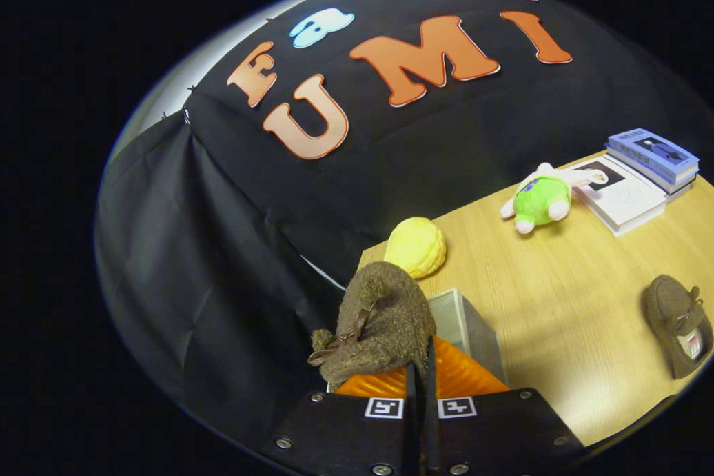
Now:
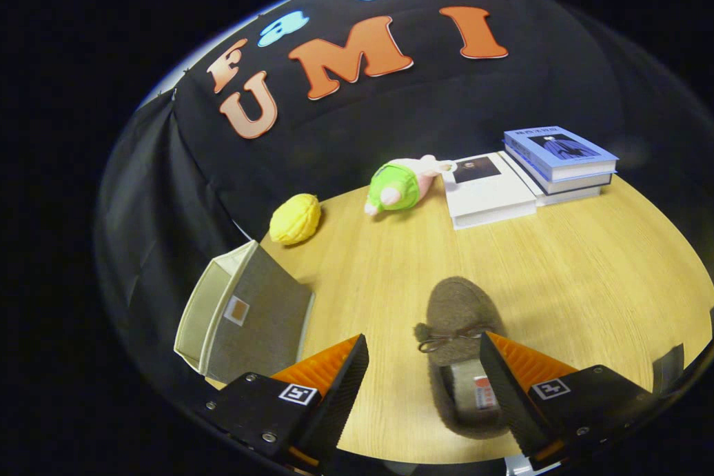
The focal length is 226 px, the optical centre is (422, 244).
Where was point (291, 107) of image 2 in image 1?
[365, 117]
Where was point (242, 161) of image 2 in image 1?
[305, 187]
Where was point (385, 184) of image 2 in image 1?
[549, 198]
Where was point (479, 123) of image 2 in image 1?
[567, 128]
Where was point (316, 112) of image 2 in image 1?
[397, 123]
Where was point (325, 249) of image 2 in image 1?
[474, 276]
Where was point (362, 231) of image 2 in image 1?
[514, 251]
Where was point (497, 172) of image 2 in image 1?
[621, 177]
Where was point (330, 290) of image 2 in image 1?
[515, 320]
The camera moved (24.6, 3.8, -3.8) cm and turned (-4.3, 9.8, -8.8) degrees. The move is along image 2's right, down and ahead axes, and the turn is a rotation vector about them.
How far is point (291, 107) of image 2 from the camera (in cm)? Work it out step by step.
Match in image 1: (365, 117)
Lens distortion: too large to triangulate
Depth ~ 52.4 cm
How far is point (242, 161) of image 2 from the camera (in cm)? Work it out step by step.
Match in image 1: (305, 187)
Lens distortion: too large to triangulate
Depth ~ 66.0 cm
